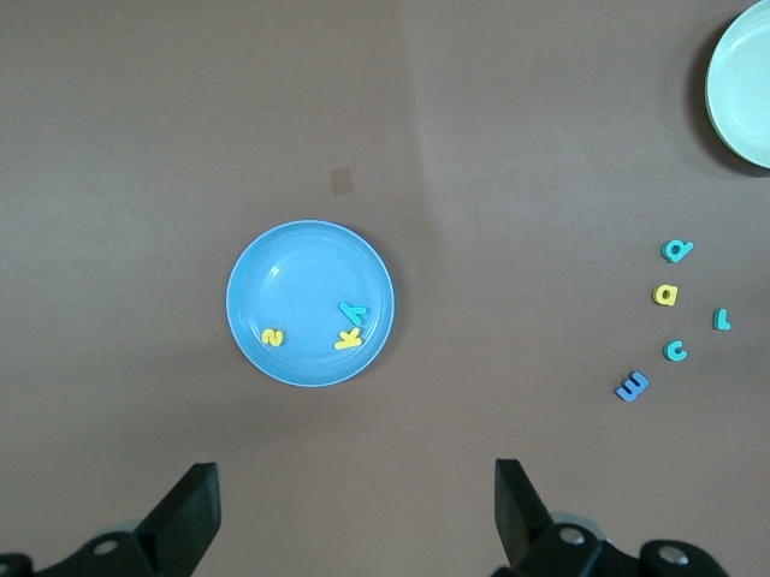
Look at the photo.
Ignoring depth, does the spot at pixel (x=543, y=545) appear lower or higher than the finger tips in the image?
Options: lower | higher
lower
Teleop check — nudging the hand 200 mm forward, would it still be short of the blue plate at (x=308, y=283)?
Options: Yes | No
Yes
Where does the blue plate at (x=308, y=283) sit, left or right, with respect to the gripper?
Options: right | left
left
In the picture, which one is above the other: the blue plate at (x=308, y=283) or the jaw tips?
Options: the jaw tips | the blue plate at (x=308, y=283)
the blue plate at (x=308, y=283)
